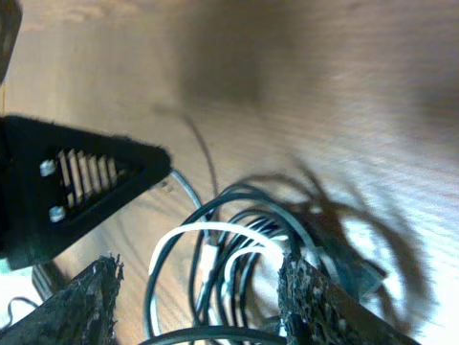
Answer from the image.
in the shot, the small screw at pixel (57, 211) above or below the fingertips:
above
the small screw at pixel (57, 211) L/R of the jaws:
left
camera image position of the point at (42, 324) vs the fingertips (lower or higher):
lower
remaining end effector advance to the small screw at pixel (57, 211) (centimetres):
4
